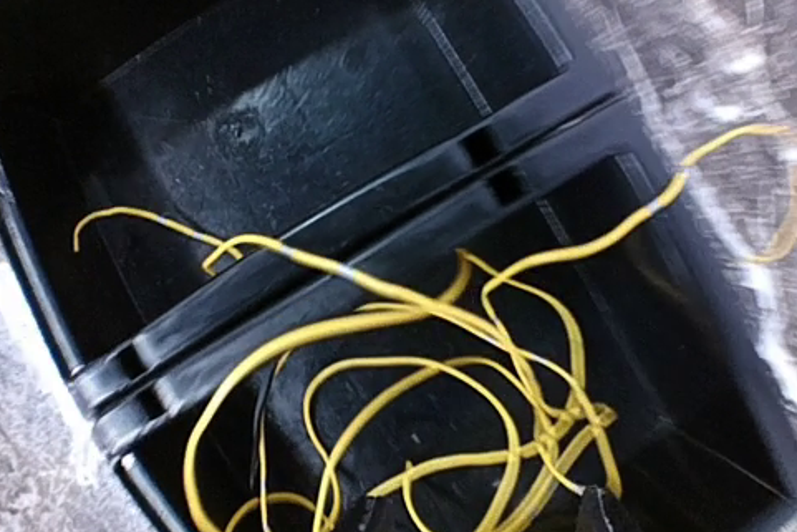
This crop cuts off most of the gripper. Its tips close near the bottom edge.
[request] Looking at the image, is the black tray located at (246,25) situated on the gripper's left or right?
[reply] left
[request] How far ahead of the fingertips, along the gripper's axis, is the black tray located at (246,25)? Answer in inches. A rough figure will do.
[reply] 5
